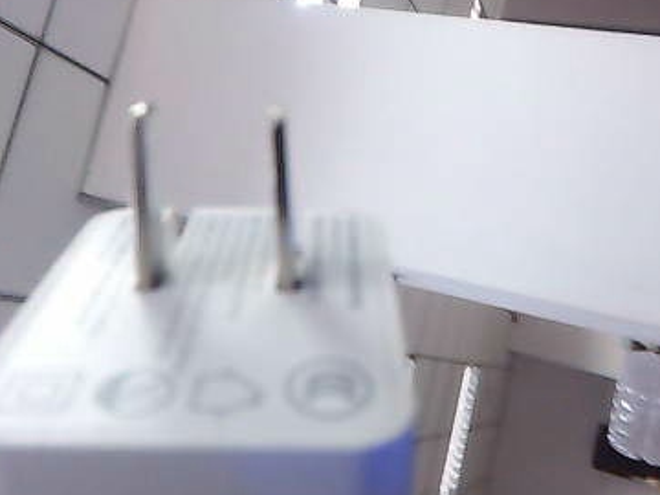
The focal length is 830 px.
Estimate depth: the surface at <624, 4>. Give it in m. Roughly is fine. Close to 2.00 meters.
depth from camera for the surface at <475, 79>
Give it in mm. Around 2004 millimeters.
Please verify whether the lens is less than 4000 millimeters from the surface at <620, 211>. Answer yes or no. Yes
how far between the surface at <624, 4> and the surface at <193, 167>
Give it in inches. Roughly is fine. Approximately 46 inches.
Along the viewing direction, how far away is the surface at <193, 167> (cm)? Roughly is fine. The surface at <193, 167> sits about 224 centimeters away.
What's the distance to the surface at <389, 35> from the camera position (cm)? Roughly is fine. Somewhere near 210 centimeters.
